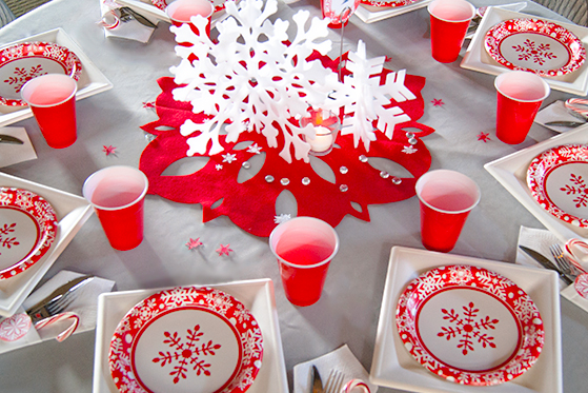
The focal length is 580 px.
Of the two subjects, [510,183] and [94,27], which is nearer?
[510,183]

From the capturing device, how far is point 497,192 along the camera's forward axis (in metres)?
1.11

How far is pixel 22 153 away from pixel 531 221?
0.99 m

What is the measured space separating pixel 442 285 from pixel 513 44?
760 millimetres

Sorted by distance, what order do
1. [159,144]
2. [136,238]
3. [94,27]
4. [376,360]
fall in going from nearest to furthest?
1. [376,360]
2. [136,238]
3. [159,144]
4. [94,27]

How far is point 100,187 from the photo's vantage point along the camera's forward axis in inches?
39.5

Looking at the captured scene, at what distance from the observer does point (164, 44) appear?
1.46 m

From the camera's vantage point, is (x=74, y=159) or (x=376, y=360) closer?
(x=376, y=360)

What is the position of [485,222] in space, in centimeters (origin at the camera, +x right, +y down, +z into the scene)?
(35, 5, 106)

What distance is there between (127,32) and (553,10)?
125 centimetres

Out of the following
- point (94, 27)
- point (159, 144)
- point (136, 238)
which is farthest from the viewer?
point (94, 27)

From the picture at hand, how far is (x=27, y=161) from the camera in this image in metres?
1.16

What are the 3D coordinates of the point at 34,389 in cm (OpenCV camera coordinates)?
(-37, 27, 82)

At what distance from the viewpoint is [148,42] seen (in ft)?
4.81

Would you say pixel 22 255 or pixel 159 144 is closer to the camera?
pixel 22 255

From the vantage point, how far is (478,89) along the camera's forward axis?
4.41 feet

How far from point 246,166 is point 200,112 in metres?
0.16

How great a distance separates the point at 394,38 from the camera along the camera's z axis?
4.88 feet

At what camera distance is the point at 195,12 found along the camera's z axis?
140cm

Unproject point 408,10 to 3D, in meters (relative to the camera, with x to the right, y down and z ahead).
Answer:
(0.30, -0.49, 1.53)

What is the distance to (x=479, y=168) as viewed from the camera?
1.16 meters

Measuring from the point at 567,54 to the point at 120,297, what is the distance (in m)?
1.14

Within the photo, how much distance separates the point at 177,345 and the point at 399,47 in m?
0.95
